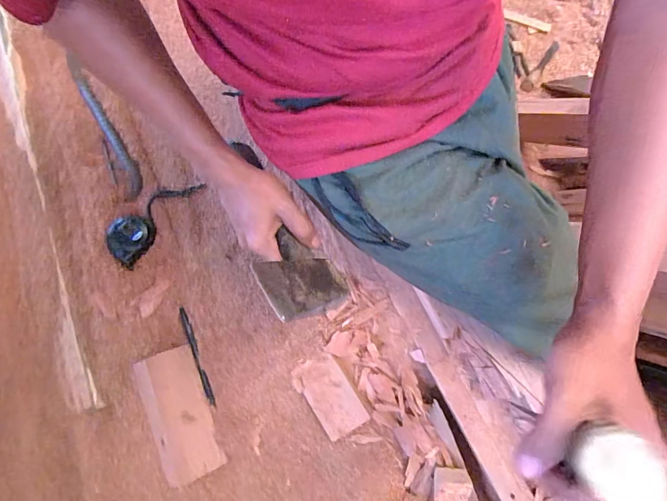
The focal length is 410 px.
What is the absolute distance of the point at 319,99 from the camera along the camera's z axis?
37.9 cm

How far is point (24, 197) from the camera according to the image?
0.65 metres

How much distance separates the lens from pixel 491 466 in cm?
54.8

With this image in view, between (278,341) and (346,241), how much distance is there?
0.582 feet

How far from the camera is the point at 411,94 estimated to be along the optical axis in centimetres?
38.8

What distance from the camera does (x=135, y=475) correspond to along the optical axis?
21.29 inches

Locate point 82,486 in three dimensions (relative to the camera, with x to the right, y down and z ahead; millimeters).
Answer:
(-357, 336, 570)

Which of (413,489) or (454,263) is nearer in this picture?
(454,263)

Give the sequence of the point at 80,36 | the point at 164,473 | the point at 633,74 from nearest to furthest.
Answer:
the point at 633,74
the point at 80,36
the point at 164,473

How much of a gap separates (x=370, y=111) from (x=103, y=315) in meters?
0.47

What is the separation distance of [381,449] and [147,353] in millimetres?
357

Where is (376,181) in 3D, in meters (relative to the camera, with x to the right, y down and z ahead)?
(0.042, -0.067, 0.399)

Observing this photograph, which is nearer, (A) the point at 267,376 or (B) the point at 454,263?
(B) the point at 454,263

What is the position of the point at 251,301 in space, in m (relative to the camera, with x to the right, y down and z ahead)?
(-0.122, 0.076, 0.602)

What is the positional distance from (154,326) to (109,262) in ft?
0.39

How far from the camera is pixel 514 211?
41.2 centimetres

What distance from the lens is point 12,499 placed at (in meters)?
0.60

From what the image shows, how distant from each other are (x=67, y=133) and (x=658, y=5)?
2.466 feet

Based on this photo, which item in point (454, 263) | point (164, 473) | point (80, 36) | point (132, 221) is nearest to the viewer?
point (80, 36)

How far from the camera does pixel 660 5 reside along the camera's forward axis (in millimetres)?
254

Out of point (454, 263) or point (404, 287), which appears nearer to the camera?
point (454, 263)

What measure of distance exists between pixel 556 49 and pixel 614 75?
1.52 m

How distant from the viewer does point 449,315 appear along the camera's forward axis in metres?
0.52
